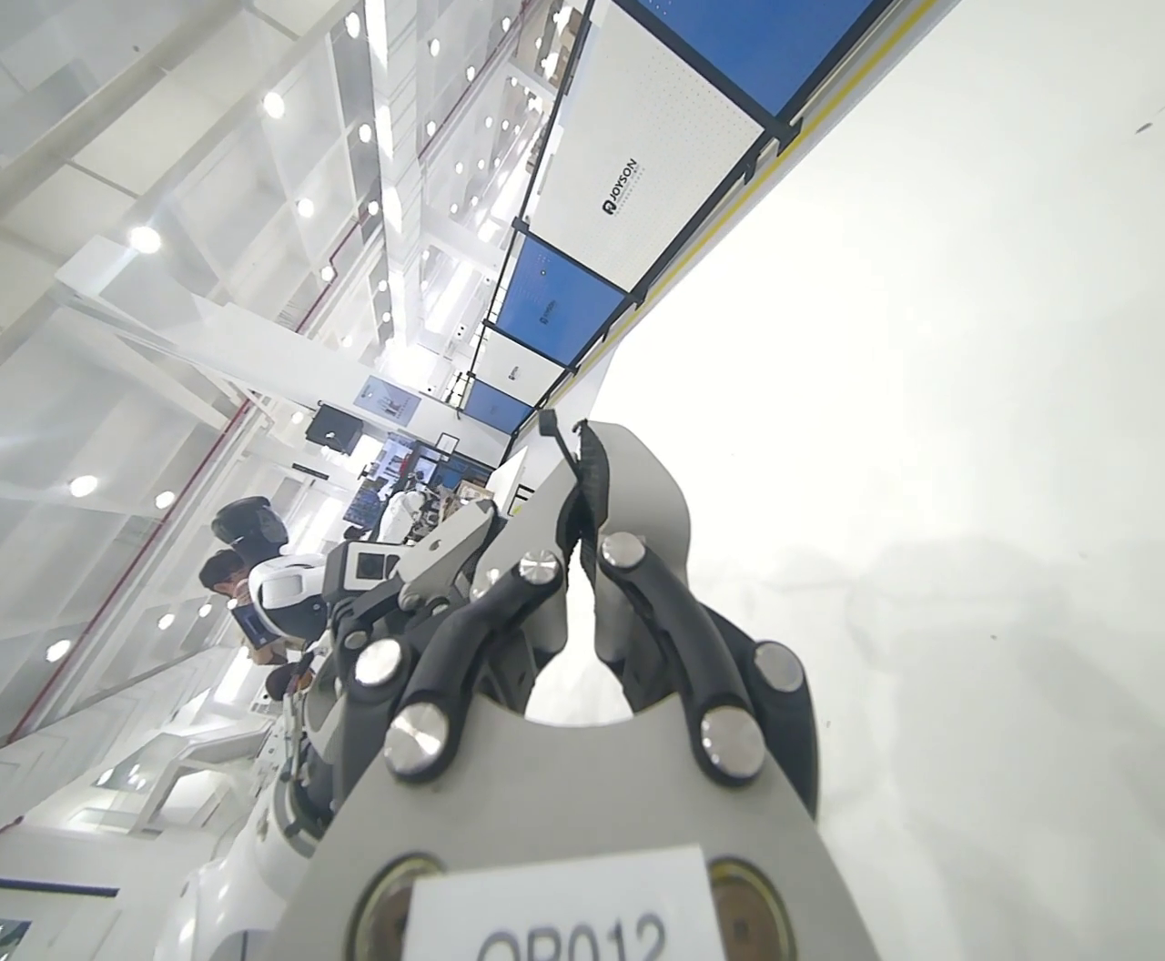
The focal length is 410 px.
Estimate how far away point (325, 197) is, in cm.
485.1
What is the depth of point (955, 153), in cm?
21.7
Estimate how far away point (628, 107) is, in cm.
209.2
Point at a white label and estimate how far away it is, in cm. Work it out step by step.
Position in the image: (644, 905)
Opposite edges: (410, 903), (713, 903)
Apparent size = 713 - 410 = 303 px
Actual size: about 3.5 cm
Depth = focal length * actual size / apparent size = 410 * 3.5 / 303 = 4.7 cm
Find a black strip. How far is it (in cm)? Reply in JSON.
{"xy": [738, 95], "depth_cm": 189.7}
